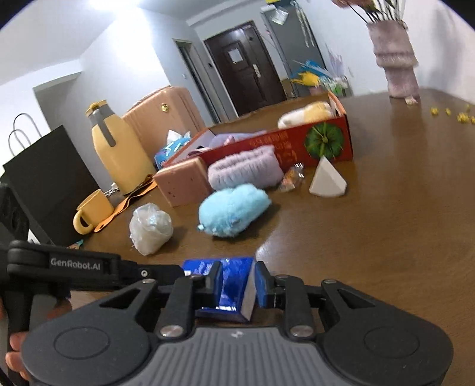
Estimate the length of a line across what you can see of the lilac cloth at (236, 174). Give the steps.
Physical size ≈ 10.0 cm
Endpoints: (209, 182), (278, 163)
Apparent size = sqrt((278 - 209)^2 + (182 - 163)^2) = 72 px
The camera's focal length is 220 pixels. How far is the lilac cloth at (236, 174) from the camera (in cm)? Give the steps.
Depth = focal length * physical size / apparent size = 220 * 10.0 / 72 = 30.6 cm
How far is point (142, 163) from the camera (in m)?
0.636
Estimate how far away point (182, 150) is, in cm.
45.5
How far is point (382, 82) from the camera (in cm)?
92.6
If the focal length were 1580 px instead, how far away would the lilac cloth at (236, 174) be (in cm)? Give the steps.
Depth = focal length * physical size / apparent size = 1580 * 10.0 / 72 = 219.4 cm
